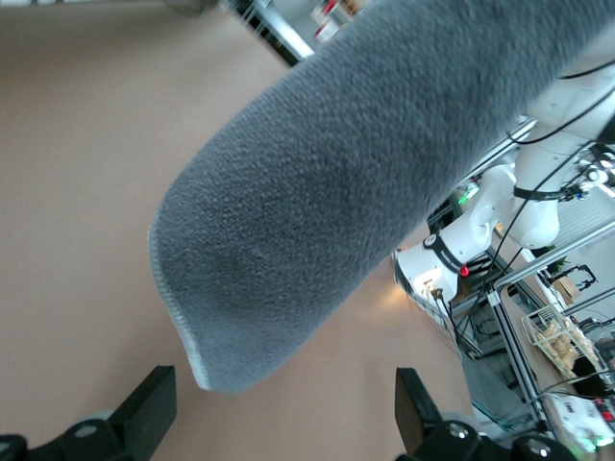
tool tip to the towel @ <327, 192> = 82 mm
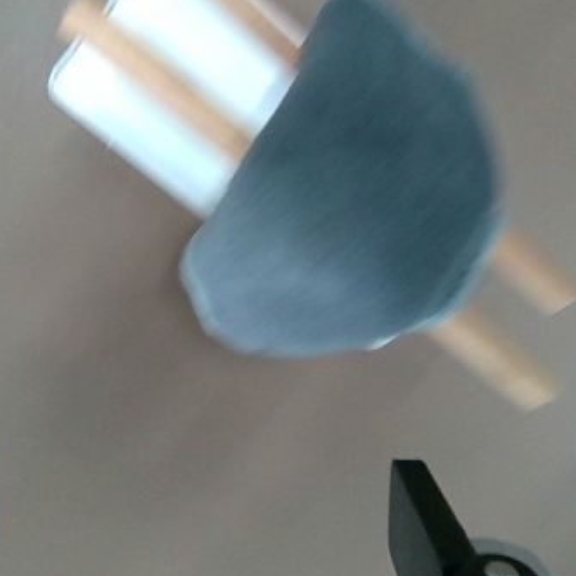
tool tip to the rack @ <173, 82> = 170 mm
